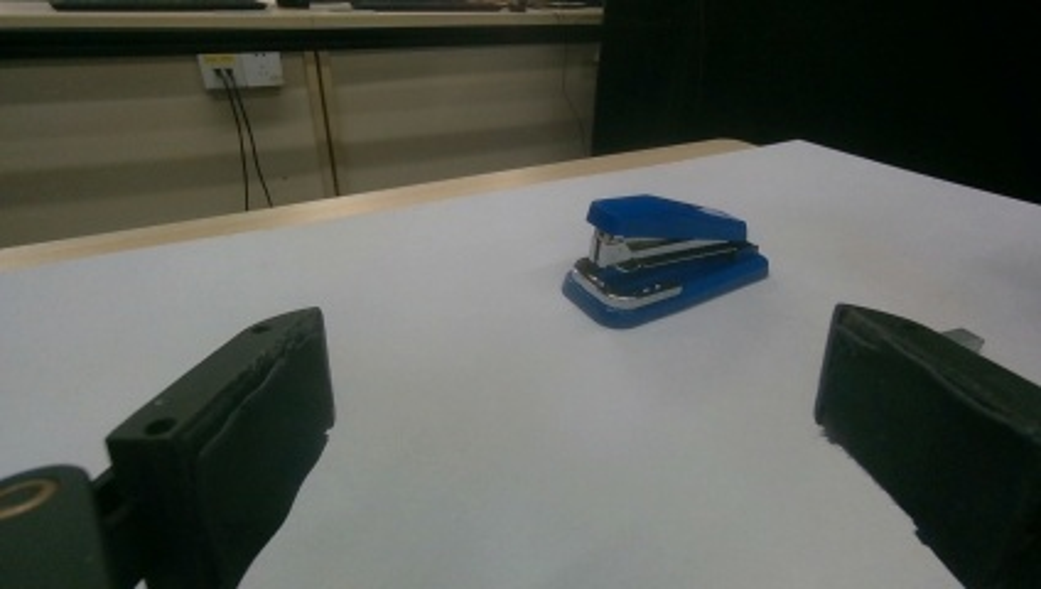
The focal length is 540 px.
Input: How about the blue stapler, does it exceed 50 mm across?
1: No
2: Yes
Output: 2
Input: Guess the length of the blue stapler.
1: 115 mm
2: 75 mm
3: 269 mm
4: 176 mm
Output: 1
